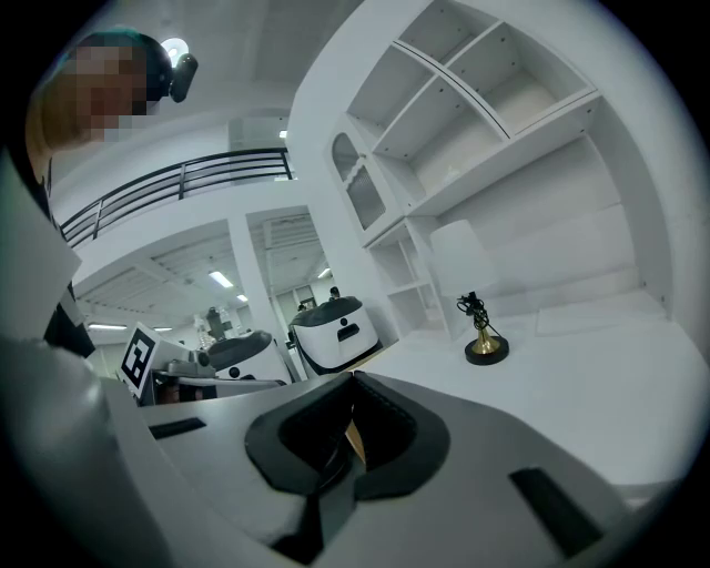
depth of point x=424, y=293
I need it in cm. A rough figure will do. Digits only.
89

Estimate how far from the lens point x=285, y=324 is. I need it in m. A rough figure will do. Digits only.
3.47

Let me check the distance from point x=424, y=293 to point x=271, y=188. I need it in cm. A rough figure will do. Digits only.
213

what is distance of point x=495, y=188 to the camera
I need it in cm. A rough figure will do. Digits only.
47

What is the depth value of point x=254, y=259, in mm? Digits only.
1572

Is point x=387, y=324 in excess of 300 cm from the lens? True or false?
False.

